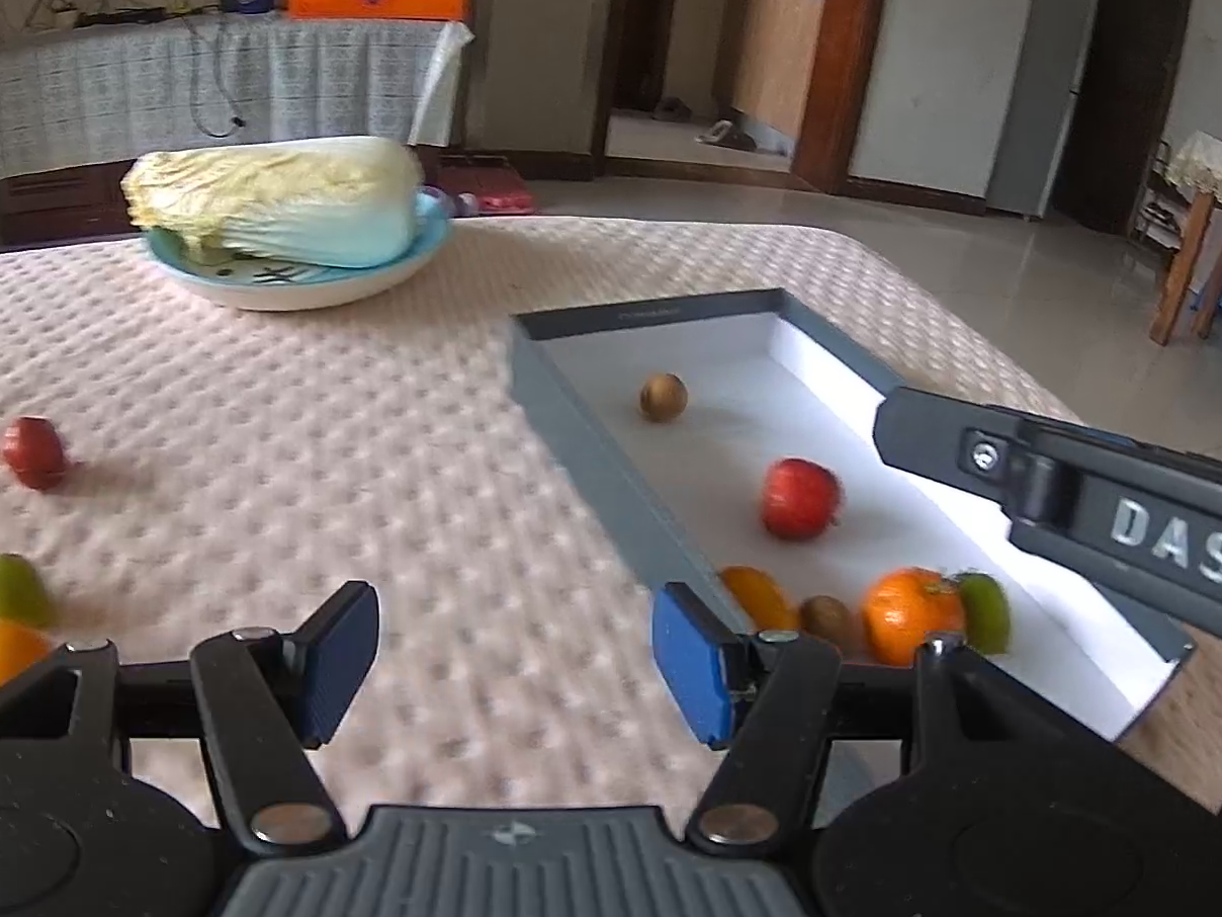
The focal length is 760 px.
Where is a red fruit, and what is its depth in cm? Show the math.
Location: (802, 493)
Endpoints: (792, 539), (809, 461)
Size in the image = √((809 - 792)² + (539 - 461)²) = 80 px
Real size ≈ 3.2 cm
Distance = focal length × real size / size in the image = 760 × 3.2 / 80 = 30.4 cm
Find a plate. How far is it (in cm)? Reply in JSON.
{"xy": [285, 292], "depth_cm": 39.6}
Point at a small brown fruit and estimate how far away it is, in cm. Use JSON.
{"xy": [662, 402], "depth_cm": 35.7}
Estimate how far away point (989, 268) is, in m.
2.23
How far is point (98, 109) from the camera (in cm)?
146.6
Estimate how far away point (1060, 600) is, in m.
0.26
